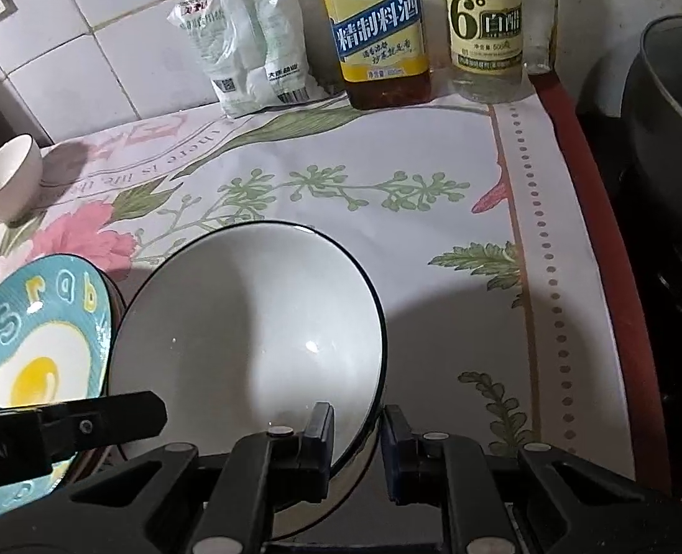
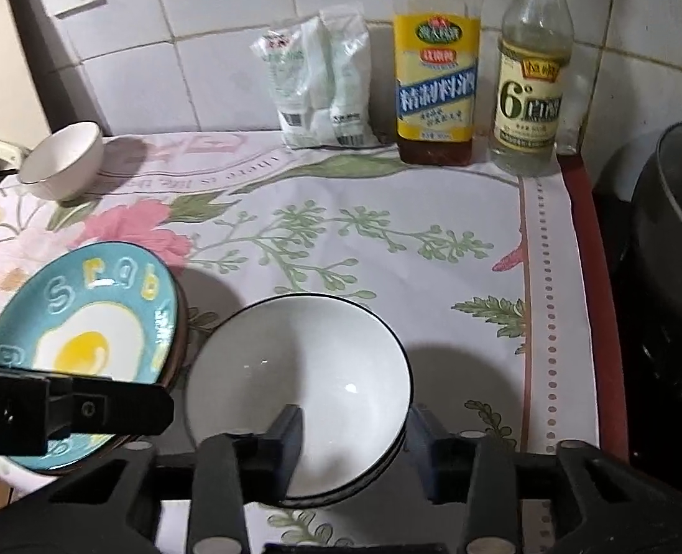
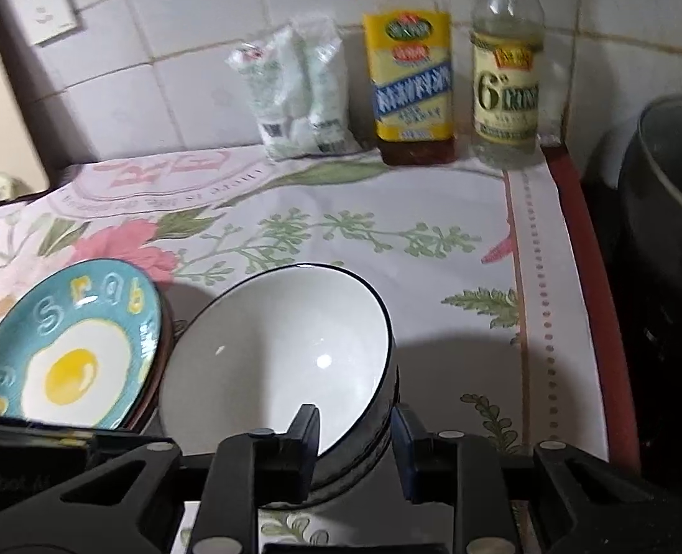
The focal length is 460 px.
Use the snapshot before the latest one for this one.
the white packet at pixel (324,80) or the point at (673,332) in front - The point at (673,332).
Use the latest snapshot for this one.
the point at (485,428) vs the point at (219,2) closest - The point at (485,428).
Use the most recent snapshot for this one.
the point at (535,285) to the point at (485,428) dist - 12.7 centimeters.
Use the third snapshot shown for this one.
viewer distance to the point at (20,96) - 51.1 centimeters.
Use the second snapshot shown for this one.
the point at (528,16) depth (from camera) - 32.8 centimeters.
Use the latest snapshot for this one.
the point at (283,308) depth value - 24.6 centimeters.
